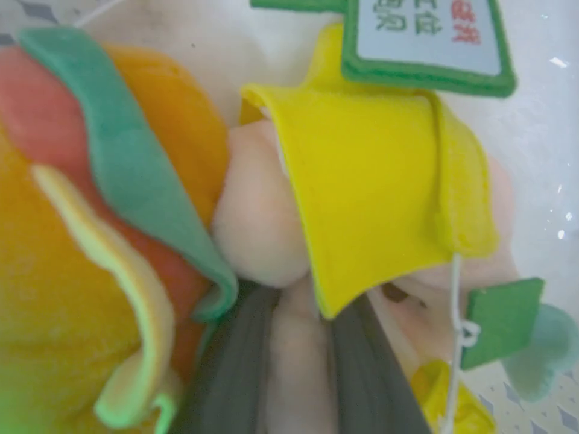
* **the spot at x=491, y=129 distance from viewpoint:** 100 mm
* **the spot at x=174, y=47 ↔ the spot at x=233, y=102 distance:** 24 mm
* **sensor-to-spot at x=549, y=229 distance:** 111 mm
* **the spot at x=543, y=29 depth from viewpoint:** 85 mm
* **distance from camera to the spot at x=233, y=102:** 101 mm
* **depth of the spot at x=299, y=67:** 96 mm
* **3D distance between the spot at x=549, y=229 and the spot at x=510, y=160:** 36 mm
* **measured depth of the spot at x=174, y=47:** 94 mm
